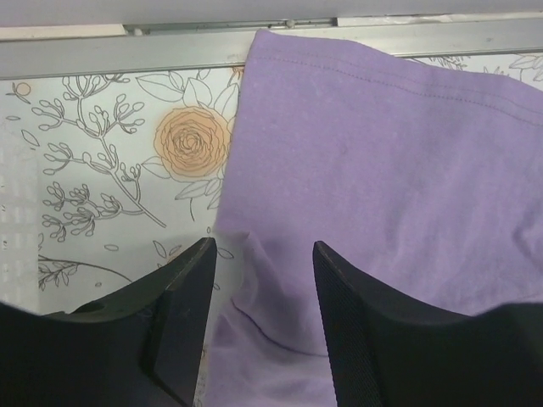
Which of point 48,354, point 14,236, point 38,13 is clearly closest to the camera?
point 48,354

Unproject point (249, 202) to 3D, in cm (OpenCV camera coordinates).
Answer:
(-0.8, -0.2, 17.8)

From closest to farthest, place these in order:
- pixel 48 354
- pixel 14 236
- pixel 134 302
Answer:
pixel 48 354 → pixel 134 302 → pixel 14 236

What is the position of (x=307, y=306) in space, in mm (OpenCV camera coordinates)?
(23, 53, 177)

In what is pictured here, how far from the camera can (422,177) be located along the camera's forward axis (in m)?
0.19

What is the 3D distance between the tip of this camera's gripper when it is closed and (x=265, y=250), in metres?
0.03

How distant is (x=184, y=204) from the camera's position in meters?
0.17

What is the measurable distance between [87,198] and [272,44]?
130 mm

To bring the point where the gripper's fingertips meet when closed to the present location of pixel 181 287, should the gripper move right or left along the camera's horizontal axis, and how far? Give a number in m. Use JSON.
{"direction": "left", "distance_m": 0.022}

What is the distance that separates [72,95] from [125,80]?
1.10 inches

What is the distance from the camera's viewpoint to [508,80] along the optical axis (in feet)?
0.64

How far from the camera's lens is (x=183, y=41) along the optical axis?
0.19m

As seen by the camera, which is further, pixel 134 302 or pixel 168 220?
pixel 168 220

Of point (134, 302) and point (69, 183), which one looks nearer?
point (134, 302)

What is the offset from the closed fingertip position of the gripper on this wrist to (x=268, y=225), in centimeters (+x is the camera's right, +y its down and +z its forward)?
(0.3, -0.8, 2.9)

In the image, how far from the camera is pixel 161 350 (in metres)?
0.08

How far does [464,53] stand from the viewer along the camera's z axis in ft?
0.66

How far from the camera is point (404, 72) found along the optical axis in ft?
0.63

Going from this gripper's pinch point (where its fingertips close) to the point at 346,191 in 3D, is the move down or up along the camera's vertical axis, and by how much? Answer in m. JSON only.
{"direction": "up", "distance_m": 0.026}

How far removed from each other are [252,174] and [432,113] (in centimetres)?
11.1

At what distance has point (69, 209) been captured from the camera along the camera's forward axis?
168 mm

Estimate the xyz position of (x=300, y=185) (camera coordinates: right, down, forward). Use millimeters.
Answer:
(19, -12, 181)

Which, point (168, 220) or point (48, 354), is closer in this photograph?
point (48, 354)

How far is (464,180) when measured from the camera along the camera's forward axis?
0.19m

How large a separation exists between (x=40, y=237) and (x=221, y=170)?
9.8 centimetres

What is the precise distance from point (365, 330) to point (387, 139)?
0.467 ft

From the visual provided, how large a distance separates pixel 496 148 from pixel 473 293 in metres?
0.09
